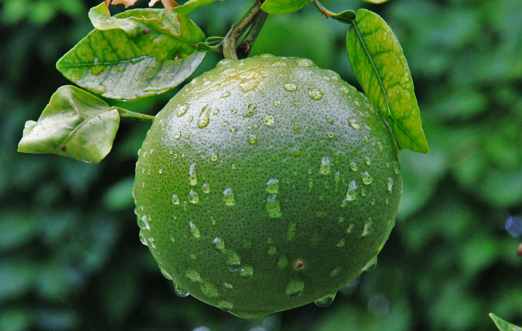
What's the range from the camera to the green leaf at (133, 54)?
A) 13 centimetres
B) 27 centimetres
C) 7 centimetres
B)
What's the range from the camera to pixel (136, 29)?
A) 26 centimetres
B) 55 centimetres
A)
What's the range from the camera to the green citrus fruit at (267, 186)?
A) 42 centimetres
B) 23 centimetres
B)
